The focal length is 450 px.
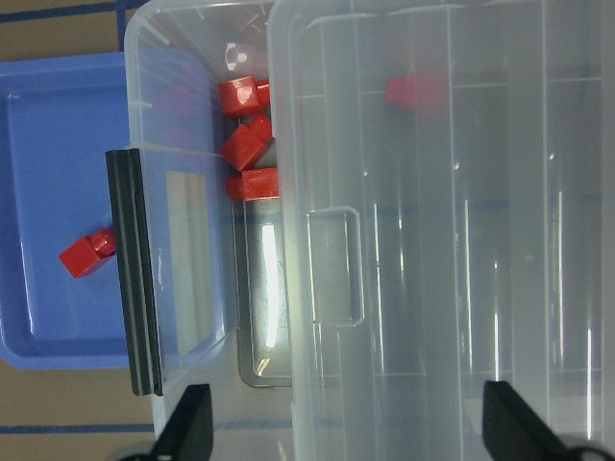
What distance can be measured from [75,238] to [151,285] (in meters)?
0.24

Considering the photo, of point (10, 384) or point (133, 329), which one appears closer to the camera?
point (133, 329)

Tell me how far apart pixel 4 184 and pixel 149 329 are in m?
0.30

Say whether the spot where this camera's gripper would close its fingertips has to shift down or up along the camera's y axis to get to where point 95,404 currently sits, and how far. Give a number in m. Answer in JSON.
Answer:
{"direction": "down", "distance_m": 0.142}

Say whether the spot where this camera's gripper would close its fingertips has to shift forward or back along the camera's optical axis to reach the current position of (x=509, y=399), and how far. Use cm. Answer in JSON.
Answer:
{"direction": "back", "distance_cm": 3.0}

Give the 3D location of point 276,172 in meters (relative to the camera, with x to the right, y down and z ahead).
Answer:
(-0.033, -0.059, 0.441)

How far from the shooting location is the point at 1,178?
481 millimetres

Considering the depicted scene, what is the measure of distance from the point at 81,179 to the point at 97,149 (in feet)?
0.12

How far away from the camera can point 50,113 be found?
483 millimetres

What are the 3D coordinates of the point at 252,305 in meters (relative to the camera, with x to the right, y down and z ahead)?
(-0.063, 0.081, 0.489)

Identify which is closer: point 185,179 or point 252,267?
point 185,179

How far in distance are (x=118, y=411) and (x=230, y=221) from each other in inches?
10.28

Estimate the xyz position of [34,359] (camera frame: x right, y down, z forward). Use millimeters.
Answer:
(-303, 140, 488)

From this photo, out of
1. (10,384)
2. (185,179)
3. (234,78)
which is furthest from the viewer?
(10,384)

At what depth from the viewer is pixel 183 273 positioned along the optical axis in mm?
355

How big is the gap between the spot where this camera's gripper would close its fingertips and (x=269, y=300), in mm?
332

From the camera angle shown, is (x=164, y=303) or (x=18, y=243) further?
(x=18, y=243)

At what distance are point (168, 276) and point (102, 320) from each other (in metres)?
0.23

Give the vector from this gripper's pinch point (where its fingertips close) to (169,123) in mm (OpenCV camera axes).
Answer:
(-122, -142, 187)

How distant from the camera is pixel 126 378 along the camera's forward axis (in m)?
0.51

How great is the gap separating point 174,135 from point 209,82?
102mm

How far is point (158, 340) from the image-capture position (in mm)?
311

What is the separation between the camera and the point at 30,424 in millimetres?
524

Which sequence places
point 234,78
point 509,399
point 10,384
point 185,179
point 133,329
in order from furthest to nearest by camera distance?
point 10,384 > point 234,78 > point 185,179 > point 133,329 > point 509,399

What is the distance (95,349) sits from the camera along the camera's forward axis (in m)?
0.49

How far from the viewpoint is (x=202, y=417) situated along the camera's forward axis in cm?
13.3

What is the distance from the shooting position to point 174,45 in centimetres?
34.5
